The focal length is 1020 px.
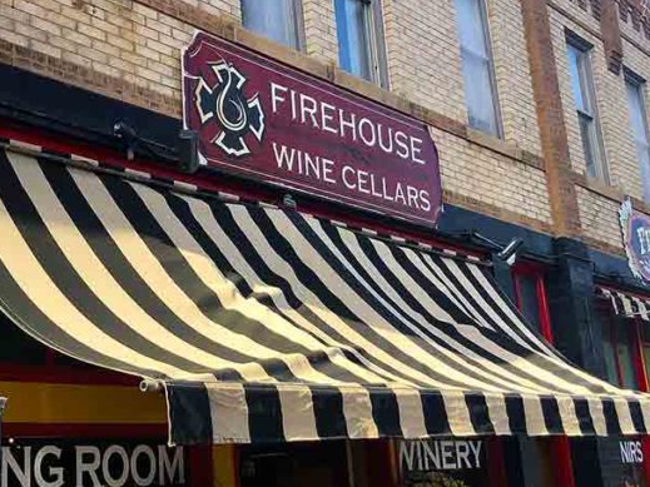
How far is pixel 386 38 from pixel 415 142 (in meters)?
1.05

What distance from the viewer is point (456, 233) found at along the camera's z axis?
9.50 metres

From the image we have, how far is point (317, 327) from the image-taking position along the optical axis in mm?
5970

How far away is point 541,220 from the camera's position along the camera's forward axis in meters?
11.2

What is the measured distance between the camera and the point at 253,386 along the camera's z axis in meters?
4.54

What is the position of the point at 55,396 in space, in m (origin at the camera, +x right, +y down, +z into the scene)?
(-1.58, 0.89, 5.91)

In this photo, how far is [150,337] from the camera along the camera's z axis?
16.0 ft

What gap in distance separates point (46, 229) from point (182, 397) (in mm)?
1627

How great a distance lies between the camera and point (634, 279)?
41.3 ft

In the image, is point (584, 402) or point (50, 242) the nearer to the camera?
point (50, 242)

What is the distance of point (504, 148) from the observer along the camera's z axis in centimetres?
1074

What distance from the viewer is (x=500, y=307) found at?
9.18 meters

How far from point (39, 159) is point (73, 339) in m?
1.72

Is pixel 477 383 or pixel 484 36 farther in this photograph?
pixel 484 36

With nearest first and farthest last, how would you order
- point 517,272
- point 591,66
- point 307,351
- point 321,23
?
point 307,351 → point 321,23 → point 517,272 → point 591,66

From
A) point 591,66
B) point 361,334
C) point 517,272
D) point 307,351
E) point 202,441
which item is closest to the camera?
point 202,441

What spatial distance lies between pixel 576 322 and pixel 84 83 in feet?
21.3

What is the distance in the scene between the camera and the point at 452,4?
35.4 feet

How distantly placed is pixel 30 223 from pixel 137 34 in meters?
1.99

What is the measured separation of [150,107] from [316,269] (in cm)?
158

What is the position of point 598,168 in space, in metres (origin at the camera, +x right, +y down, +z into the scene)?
(3.48, -0.97, 13.18)

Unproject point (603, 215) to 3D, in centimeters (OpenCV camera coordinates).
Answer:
(336, -34, 1252)

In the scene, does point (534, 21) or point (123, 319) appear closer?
point (123, 319)
